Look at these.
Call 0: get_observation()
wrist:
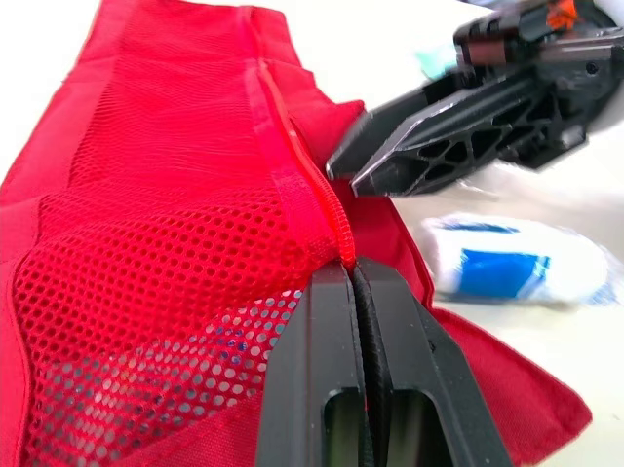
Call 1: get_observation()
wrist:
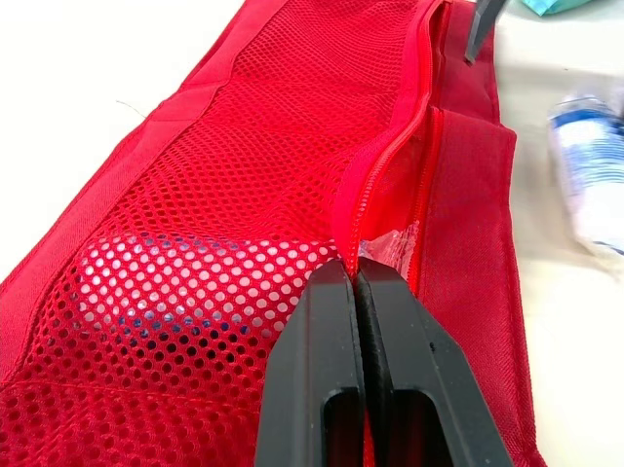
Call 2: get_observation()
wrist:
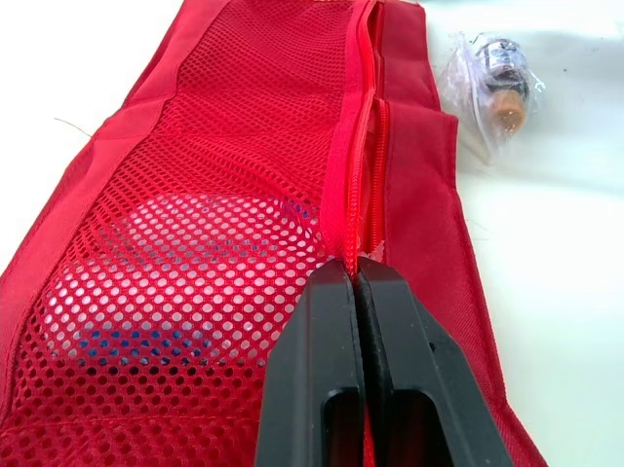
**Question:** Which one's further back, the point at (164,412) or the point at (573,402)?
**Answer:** The point at (573,402).

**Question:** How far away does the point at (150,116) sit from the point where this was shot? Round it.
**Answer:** ~17 cm.

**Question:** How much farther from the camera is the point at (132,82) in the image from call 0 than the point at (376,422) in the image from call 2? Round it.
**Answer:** 14 cm.

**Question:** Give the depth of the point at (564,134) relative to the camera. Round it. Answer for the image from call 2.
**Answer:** ~21 cm.

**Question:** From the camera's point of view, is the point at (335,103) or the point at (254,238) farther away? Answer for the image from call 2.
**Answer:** The point at (335,103).

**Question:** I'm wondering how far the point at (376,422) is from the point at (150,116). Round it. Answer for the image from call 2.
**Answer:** ~16 cm.

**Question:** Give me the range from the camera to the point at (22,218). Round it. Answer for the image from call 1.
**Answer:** ~16 cm.

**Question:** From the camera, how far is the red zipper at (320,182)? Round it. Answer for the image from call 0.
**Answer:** ~11 cm.

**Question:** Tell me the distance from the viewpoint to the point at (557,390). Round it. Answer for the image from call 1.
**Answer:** ~12 cm.

